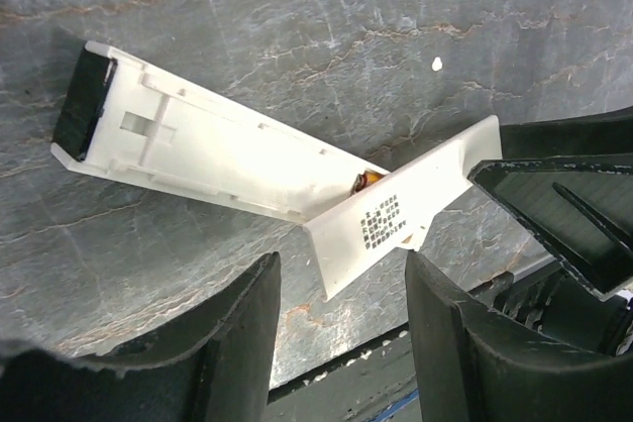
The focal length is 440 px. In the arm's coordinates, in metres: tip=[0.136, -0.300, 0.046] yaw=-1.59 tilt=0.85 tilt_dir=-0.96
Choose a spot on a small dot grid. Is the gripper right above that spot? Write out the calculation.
Small dot grid: at (382, 221)
Going straight down, the gripper lands at: (339, 264)
Error right in the image ≈ 0.026 m
Error up in the image ≈ 0.006 m
Image right, in the arm's axes = (cos(yaw), sin(yaw)) = (cos(-1.59), sin(-1.59)) = (-0.019, -1.000)
Image up, in the arm's axes = (-sin(yaw), cos(yaw)) = (1.000, -0.019)
Move = error right × image right + error up × image up = 0.026 × (-0.019, -1.000) + 0.006 × (1.000, -0.019) = (0.006, -0.026) m
Target = tip + move = (0.136, -0.300) + (0.006, -0.026) = (0.142, -0.326) m
Length of the move = √(0.006² + (-0.026)²) = 0.027 m
Lined up (within 0.02 m)? 0.027 ≥ 0.02, so no
